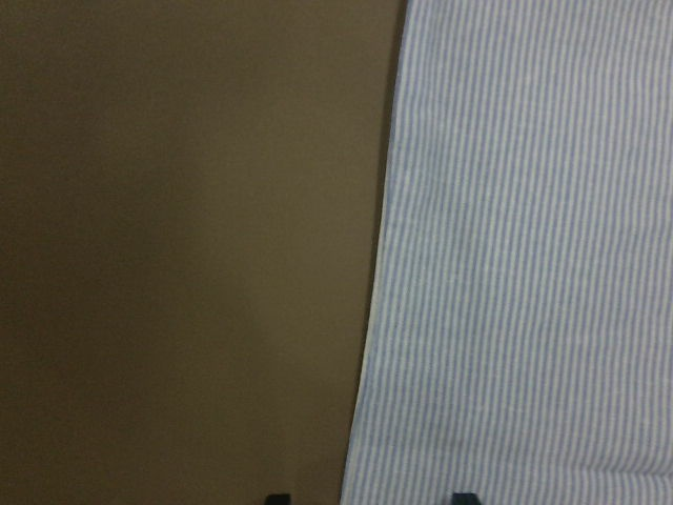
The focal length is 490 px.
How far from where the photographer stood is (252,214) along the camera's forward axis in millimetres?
157

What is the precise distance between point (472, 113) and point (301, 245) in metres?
0.069

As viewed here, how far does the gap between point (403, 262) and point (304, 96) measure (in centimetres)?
6.2

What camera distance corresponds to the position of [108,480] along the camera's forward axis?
0.507 feet

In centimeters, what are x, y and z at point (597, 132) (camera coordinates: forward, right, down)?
(15.5, 8.3, -3.9)

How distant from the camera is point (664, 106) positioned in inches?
6.11

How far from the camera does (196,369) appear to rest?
0.155m

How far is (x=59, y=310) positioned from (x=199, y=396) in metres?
0.053

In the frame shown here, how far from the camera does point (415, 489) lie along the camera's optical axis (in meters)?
0.150

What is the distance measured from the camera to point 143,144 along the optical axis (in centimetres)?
15.9

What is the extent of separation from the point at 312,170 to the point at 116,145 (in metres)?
0.064

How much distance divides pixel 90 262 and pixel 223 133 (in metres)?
0.060

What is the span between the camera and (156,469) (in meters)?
0.154

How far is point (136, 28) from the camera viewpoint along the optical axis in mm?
160

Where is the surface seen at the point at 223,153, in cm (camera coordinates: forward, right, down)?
(15.8, -3.7, -3.3)

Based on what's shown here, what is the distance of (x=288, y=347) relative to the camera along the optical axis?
155mm

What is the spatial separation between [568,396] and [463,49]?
0.114 metres

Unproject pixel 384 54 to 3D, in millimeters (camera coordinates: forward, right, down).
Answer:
(158, 15, -65)
